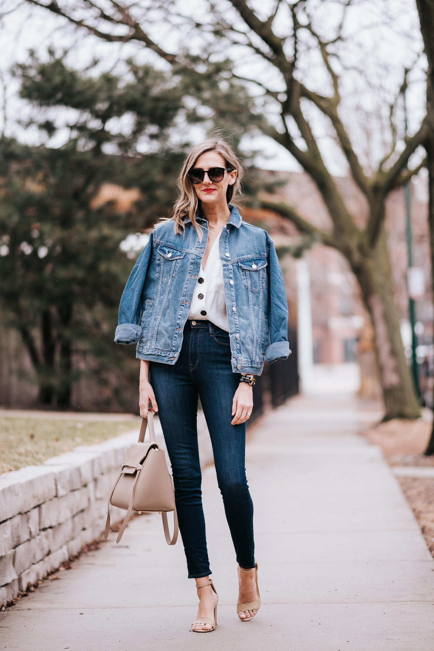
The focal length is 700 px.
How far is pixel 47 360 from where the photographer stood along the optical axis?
35.5 ft

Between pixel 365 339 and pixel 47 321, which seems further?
pixel 365 339

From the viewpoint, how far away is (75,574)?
151 inches

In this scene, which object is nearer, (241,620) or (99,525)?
(241,620)

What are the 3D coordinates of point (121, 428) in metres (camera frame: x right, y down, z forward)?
(-0.91, 0.98, 6.70)

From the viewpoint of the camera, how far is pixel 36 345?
11.2 m

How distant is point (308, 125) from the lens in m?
10.7

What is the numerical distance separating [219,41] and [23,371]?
5.31 m

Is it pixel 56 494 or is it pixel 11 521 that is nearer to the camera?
pixel 11 521

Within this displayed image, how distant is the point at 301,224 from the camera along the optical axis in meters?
11.8

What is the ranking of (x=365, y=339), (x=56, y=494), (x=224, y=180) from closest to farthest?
(x=224, y=180) → (x=56, y=494) → (x=365, y=339)

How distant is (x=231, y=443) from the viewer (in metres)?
2.84

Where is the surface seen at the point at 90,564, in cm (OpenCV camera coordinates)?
(-73, 138, 406)

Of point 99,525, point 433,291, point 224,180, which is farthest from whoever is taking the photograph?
point 433,291

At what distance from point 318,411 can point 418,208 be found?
6.61m

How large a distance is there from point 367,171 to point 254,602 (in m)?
15.0

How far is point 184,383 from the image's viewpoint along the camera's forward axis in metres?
2.89

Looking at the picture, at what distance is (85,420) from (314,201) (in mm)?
14329

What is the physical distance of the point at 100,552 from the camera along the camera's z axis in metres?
4.35

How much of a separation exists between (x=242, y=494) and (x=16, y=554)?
124 cm

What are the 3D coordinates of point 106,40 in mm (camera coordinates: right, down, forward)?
(-1353, -3474, 8555)

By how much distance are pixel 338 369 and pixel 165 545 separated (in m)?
55.1

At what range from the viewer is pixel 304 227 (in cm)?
1180
